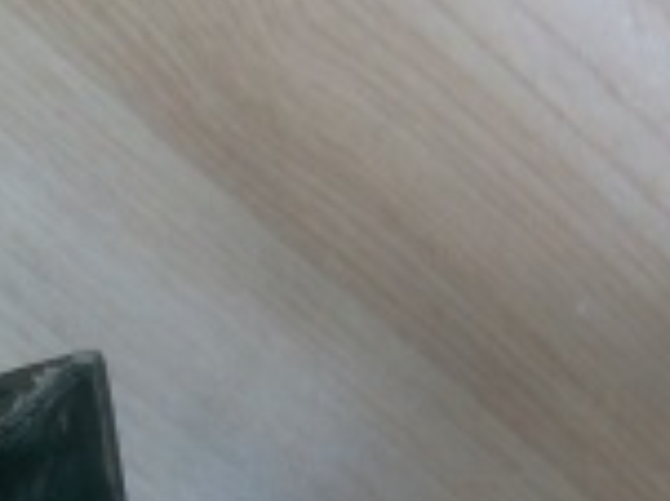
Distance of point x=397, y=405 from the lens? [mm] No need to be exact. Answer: Depth: 129mm.
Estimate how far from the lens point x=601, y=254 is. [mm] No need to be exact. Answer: Roughly 122mm.
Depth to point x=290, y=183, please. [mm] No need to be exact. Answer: I'd say 127mm.
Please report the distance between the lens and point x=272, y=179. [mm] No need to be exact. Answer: 127mm or so.
